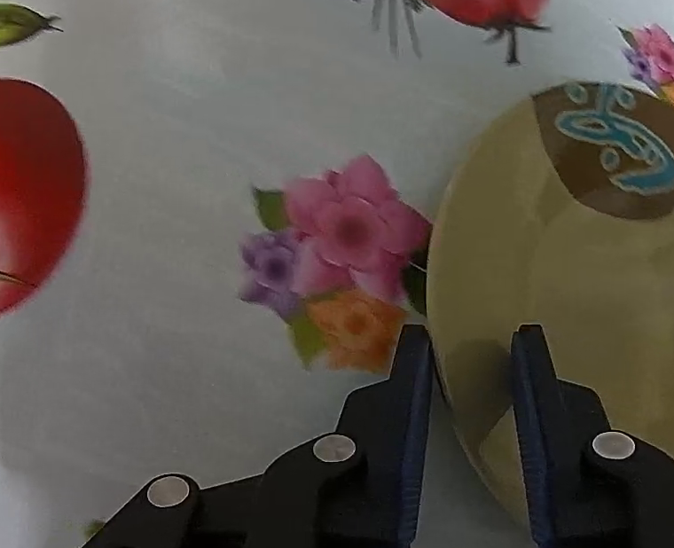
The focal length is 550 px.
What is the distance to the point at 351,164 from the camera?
146 millimetres

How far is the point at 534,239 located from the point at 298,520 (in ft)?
0.329

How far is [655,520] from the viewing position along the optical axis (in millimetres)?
58

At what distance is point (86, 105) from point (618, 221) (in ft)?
0.515

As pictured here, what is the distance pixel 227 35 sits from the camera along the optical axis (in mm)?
149

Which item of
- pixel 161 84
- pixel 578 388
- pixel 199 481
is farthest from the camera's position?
pixel 161 84

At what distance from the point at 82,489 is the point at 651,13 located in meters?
0.283

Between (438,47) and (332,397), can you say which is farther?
(438,47)

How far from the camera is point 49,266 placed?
12.1cm

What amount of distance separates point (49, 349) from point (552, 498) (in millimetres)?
110

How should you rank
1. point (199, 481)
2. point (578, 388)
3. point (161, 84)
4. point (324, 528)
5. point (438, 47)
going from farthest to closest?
point (438, 47)
point (161, 84)
point (199, 481)
point (578, 388)
point (324, 528)

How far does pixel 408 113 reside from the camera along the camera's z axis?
15.4 cm

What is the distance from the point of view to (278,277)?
133mm

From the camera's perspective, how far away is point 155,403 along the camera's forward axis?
119mm

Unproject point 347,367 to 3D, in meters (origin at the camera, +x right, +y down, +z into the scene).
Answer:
(0.002, 0.022, 0.130)

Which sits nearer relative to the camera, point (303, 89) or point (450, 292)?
point (450, 292)

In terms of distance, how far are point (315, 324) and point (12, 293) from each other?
0.251ft

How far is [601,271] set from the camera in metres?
0.143

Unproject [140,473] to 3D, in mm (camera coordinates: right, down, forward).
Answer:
(-46, 46, 114)

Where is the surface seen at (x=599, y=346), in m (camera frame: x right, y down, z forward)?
(0.071, 0.022, 0.137)

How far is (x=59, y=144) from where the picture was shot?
5.09 inches

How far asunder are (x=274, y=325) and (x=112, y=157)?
6.0 centimetres
